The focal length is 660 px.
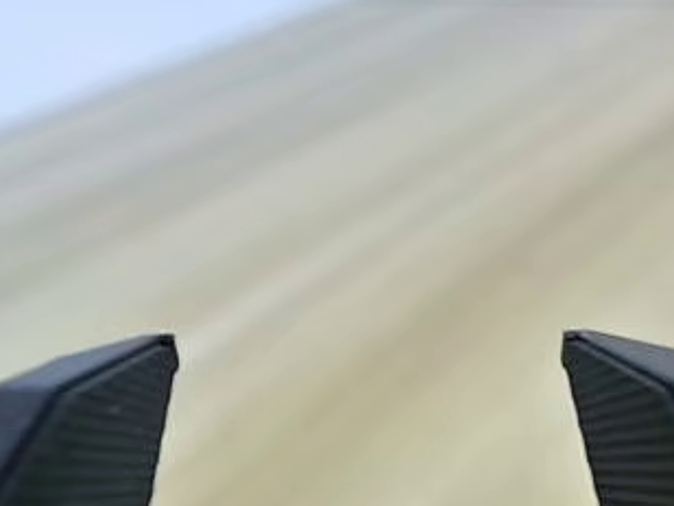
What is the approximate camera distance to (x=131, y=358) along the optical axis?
0.277 feet

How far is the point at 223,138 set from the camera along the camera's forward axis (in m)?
0.52

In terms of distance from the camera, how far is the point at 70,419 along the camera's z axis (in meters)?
0.07

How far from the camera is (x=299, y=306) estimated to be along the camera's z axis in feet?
1.05

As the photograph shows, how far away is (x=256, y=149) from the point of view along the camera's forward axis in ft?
1.61

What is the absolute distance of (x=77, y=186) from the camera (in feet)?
1.59

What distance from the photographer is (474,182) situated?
38.7 cm

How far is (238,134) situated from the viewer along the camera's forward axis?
0.52m
